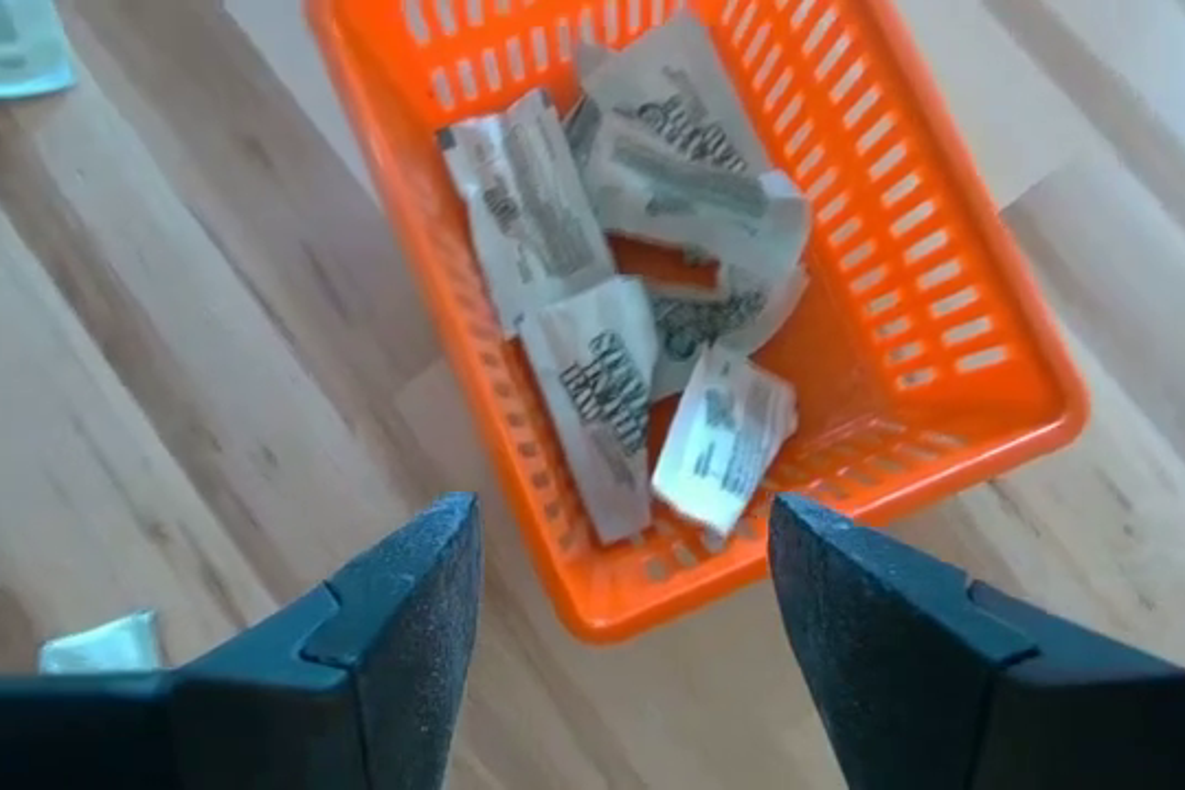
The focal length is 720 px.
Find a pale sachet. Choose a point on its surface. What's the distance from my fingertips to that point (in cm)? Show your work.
Where the fingertips would meet: pixel (632, 520), depth ≈ 10.9 cm
Pale sachet: pixel (587, 336), depth ≈ 18.3 cm
Ahead = object depth - fingertip depth = 18.3 - 10.9 = 7.4 cm
Right of the fingertips ≈ -0.4 cm
Down from the fingertips ≈ -3.4 cm
Total distance = √(ahead² + right² + down²) = √(7.4² + (-0.4)² + (-3.4)²) = 8.2 cm
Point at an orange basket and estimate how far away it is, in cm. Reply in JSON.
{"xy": [918, 354], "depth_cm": 17.6}
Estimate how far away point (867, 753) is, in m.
0.078
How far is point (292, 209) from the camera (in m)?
0.205
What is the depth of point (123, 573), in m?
0.197
